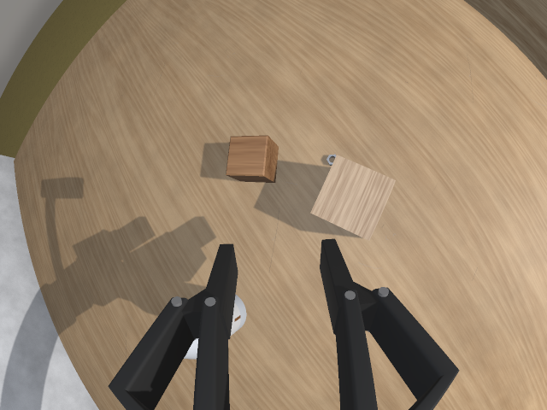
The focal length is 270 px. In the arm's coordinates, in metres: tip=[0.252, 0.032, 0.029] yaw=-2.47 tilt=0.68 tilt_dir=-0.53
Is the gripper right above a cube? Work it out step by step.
Cube: pixel (353, 197)
Spot straight below the gripper: (308, 246)
Error right in the picture ≈ 0.043 m
Error up in the picture ≈ 0.037 m
Picture right, in the arm's axes = (cos(yaw), sin(yaw)) = (cos(-2.47), sin(-2.47)) = (-0.783, -0.622)
Picture up, in the arm's axes = (-sin(yaw), cos(yaw)) = (0.622, -0.783)
Move = error right * picture right + error up * picture up = 0.043 * (-0.783, -0.622) + 0.037 * (0.622, -0.783) = (-0.011, -0.056) m
Goal = tip + move = (0.252, 0.032) + (-0.011, -0.056) = (0.241, -0.024) m
Distance to move = sqrt((-0.011)^2 + (-0.056)^2) = 0.057 m
Lined up (within 0.02 m)? 0.057 >= 0.02, so no
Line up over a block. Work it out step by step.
Block: pixel (252, 159)
Spot straight below the gripper: (308, 246)
Error right in the picture ≈ -0.039 m
Error up in the picture ≈ 0.078 m
Picture right, in the arm's axes = (cos(yaw), sin(yaw)) = (cos(-2.47), sin(-2.47)) = (-0.783, -0.622)
Picture up, in the arm's axes = (-sin(yaw), cos(yaw)) = (0.622, -0.783)
Move = error right * picture right + error up * picture up = -0.039 * (-0.783, -0.622) + 0.078 * (0.622, -0.783) = (0.079, -0.037) m
Goal = tip + move = (0.252, 0.032) + (0.079, -0.037) = (0.331, -0.005) m
Distance to move = sqrt(0.079^2 + (-0.037)^2) = 0.087 m
Lined up before the move (within 0.02 m)? 0.087 >= 0.02, so no
